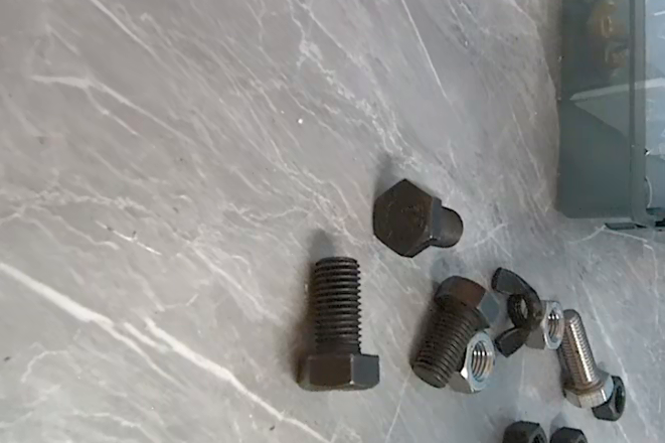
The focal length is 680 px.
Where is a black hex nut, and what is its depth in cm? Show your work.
Position in the image: (416, 225)
Edges: (377, 197), (447, 247)
Size in the image = sqrt((447 - 377)**2 + (247 - 197)**2) = 86 px
Real size ~ 3.1 cm
Distance = focal length * real size / size in the image = 680 * 3.1 / 86 = 24.5 cm
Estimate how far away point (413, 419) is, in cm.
27.3
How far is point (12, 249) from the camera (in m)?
0.153
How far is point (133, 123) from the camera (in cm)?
17.8
